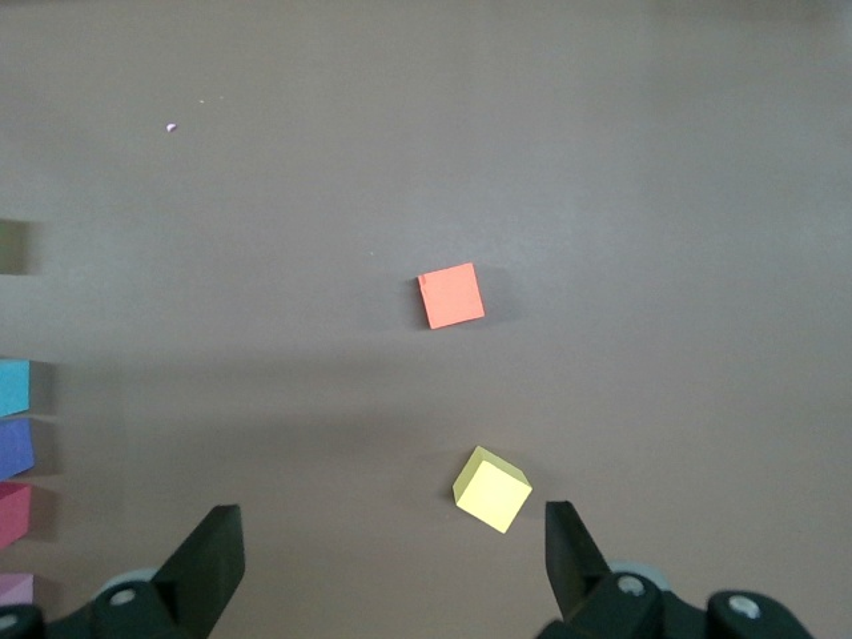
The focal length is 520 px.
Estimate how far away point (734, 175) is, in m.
0.611
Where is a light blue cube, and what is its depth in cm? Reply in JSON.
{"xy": [13, 369], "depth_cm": 57.6}
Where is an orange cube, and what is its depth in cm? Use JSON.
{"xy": [450, 289], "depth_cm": 54.5}
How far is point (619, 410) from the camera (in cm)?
62.2
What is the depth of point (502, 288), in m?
0.610
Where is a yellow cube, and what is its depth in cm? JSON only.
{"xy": [493, 489], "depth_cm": 56.3}
